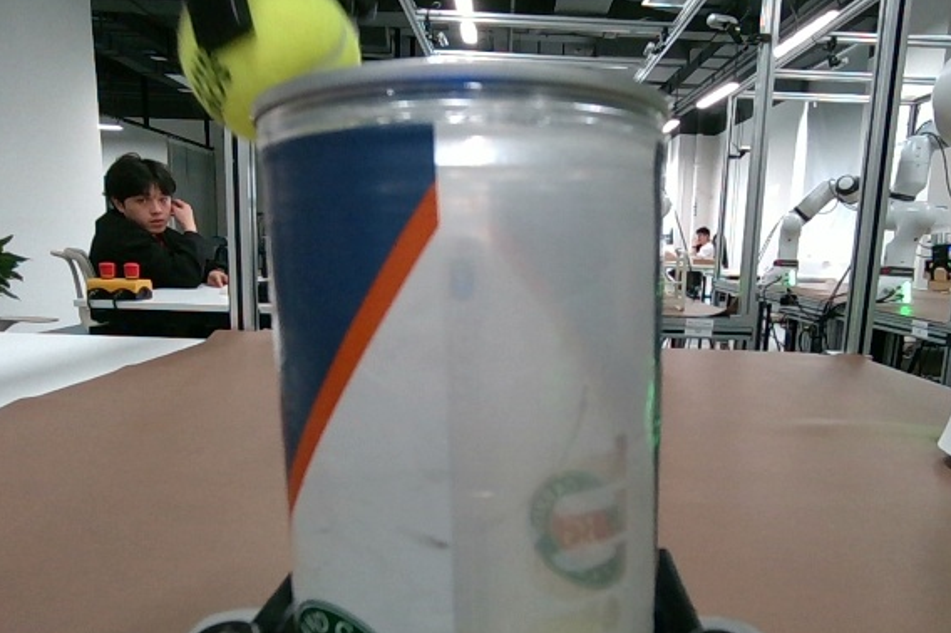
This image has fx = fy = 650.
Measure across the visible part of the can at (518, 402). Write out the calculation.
Real size ≈ 6.0 cm
Edges: (282, 402), (655, 402)
Size in pixels = 655 − 282 = 373 px
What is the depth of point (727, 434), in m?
0.68
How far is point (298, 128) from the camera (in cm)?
9.0
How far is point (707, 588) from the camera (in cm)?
36.8
